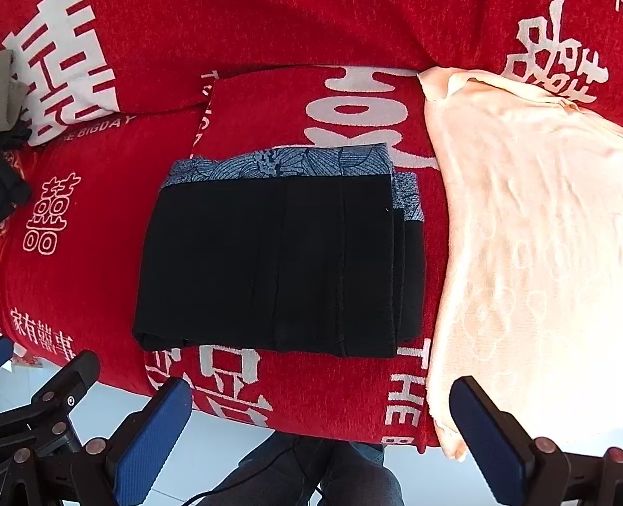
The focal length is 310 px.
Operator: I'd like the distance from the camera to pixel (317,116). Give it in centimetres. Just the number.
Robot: 39.0
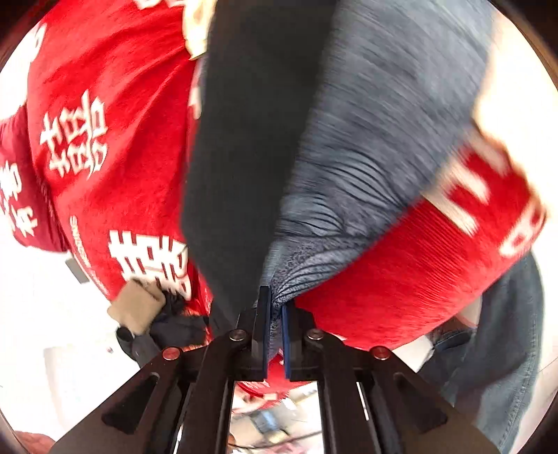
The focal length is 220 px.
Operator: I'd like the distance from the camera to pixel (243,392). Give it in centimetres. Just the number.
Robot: 65.9
